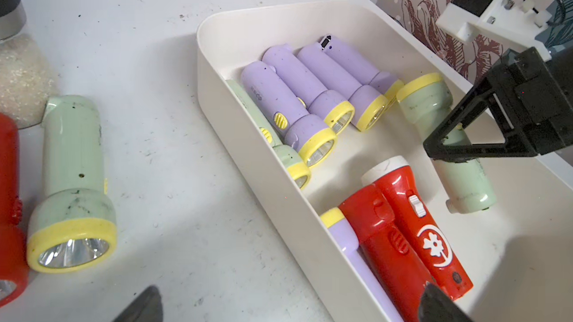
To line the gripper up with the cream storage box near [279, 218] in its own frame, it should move 0.7 cm left and 7.6 cm down.
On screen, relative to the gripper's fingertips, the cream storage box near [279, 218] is higher.
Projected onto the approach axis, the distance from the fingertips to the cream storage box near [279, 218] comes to 11.6 cm.
